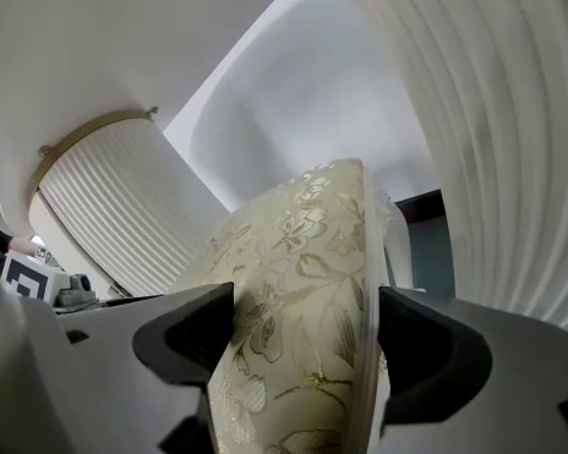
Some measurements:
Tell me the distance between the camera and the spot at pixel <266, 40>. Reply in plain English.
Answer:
29.8 centimeters or so.
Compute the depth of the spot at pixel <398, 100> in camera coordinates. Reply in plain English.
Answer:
Looks like 31.0 centimeters.
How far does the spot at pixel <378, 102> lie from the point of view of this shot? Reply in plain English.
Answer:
Around 33.0 centimeters.
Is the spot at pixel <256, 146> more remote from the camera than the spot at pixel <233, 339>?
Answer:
yes
